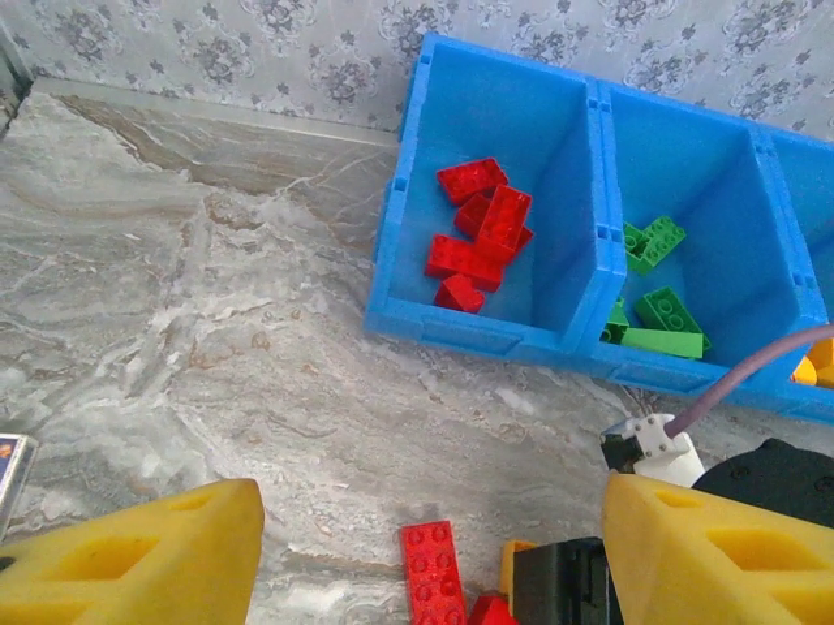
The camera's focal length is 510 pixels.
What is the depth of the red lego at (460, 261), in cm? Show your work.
Actual size ≈ 6.3 cm
Opposite edges: (429, 254), (501, 272)
Size in the image = √((501 − 429)² + (272 − 254)²) = 74 px
Depth = focal length × actual size ÷ size in the image = 510 × 6.3 ÷ 74 = 43.4 cm
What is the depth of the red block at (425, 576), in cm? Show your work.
Actual size ≈ 3.2 cm
Opposite edges: (407, 579), (457, 572)
Size in the image = √((457 − 407)² + (579 − 572)²) = 50 px
Depth = focal length × actual size ÷ size in the image = 510 × 3.2 ÷ 50 = 32.6 cm
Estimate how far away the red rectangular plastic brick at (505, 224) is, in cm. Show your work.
Actual size ≈ 3.3 cm
Opposite edges: (485, 217), (522, 231)
Size in the image = √((522 − 485)² + (231 − 217)²) = 40 px
Depth = focal length × actual size ÷ size in the image = 510 × 3.3 ÷ 40 = 42.1 cm
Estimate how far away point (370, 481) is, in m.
0.352
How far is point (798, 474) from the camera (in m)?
0.171
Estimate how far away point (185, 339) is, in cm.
37.4
